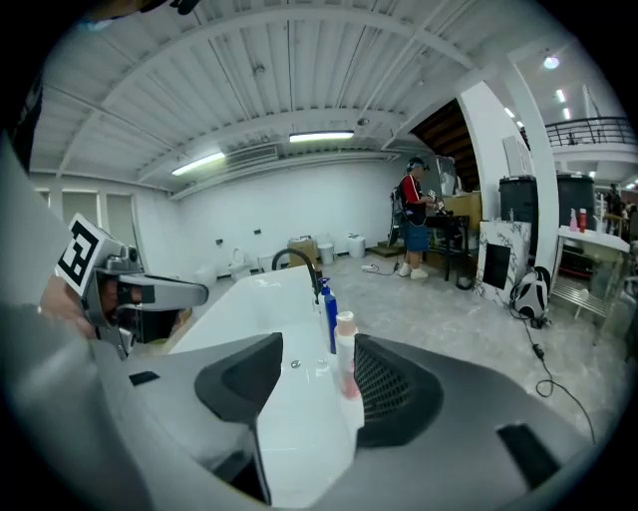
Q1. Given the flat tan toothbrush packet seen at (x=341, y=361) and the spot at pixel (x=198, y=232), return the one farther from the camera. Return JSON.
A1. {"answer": null}

Q2. Depth of the spot at pixel (x=361, y=173) from the viewer? [cm] Return JSON.
A2. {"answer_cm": 372}

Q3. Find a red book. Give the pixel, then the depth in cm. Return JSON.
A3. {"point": null, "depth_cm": null}

Q4. What's the z-distance of the spot at pixel (x=340, y=221) from the camera? [cm] Return JSON.
A4. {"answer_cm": 390}

Q5. Where in the image can you see a person? Return JSON.
A5. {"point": [414, 215]}

